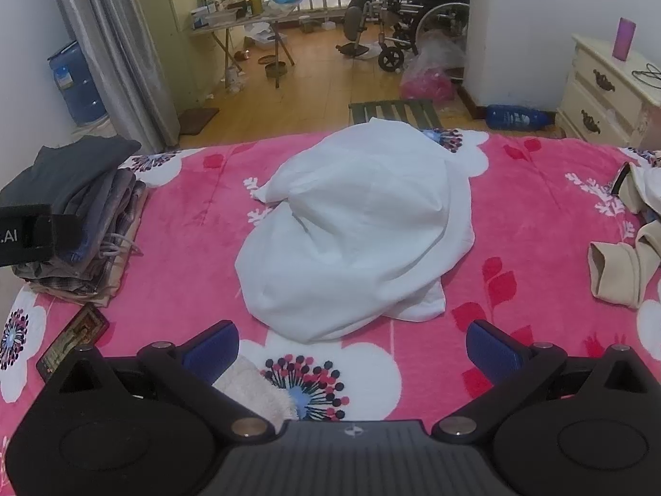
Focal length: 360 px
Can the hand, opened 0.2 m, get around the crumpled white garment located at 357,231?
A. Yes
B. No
B
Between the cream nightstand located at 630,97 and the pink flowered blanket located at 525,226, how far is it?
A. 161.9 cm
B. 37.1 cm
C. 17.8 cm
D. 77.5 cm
D
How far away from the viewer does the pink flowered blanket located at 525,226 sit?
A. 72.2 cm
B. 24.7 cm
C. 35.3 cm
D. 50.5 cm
D
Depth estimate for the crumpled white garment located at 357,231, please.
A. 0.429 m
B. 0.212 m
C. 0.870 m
A
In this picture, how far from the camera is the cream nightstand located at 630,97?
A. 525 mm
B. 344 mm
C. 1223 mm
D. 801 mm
D
